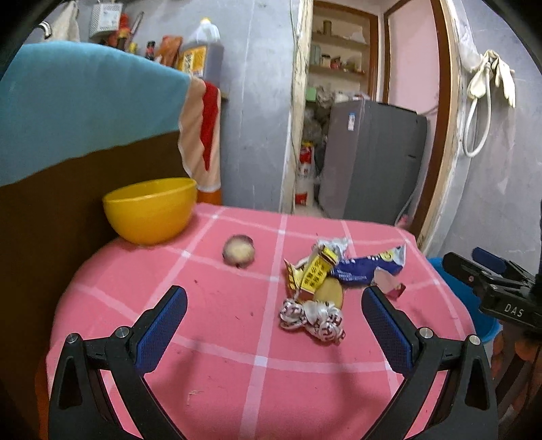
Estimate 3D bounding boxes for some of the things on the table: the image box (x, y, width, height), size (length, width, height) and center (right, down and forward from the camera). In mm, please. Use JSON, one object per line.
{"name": "brown white hair scrunchie", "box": [279, 298, 66, 46], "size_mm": [55, 21, 29], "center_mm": [33, 82, 149]}

